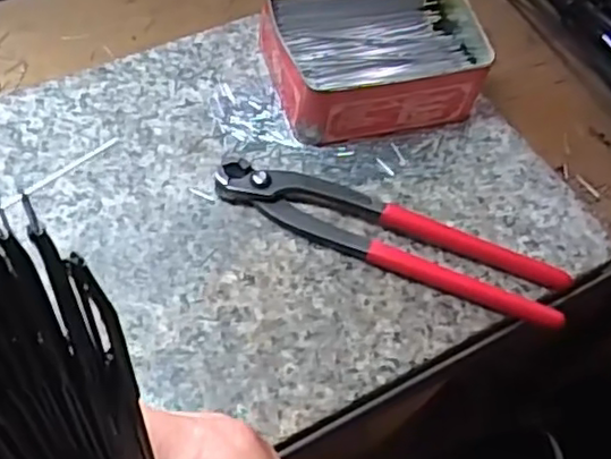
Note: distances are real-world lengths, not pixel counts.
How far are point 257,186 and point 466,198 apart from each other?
0.125 m

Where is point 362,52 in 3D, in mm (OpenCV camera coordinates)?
(35, -109, 451)

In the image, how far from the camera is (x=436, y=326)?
385 mm

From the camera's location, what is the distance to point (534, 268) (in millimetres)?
405

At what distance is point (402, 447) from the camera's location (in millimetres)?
979

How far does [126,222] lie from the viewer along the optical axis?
394 millimetres

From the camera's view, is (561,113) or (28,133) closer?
(28,133)

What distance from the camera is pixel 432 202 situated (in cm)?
42.8

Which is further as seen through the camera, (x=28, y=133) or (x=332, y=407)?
(x=28, y=133)

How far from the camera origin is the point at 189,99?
1.465 ft

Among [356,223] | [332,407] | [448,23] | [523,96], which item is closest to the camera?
[332,407]

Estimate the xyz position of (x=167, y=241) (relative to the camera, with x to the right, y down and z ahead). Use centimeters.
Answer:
(-7.5, 0.7, 39.1)

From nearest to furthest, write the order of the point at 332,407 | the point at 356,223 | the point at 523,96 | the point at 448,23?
the point at 332,407, the point at 356,223, the point at 448,23, the point at 523,96

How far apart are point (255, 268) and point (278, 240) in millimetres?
21

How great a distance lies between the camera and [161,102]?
442 millimetres

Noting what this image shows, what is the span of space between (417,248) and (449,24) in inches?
6.27

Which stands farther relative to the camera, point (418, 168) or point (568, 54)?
point (568, 54)

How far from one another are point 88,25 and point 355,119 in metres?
0.211

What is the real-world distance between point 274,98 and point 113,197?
0.389 feet

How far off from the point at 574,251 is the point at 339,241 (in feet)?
0.445

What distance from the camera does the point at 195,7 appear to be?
1.727 ft

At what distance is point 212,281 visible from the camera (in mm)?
382

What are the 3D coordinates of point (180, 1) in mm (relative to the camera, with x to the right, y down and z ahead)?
(-91, -166, 527)
